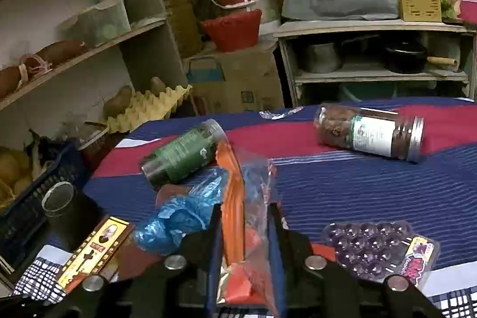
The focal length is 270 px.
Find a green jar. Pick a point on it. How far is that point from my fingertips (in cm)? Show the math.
Where the fingertips would meet: at (245, 215), depth ≈ 12.9 cm
Green jar: at (183, 157), depth ≈ 37.3 cm
Ahead = object depth − fingertip depth = 37.3 − 12.9 = 24.4 cm
Right of the fingertips ≈ -8.4 cm
Down from the fingertips ≈ -1.2 cm
Total distance = √(ahead² + right² + down²) = √(24.4² + (-8.4)² + (-1.2)²) = 25.8 cm
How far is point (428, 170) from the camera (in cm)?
27.6
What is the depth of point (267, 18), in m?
1.09
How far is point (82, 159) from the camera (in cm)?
60.2
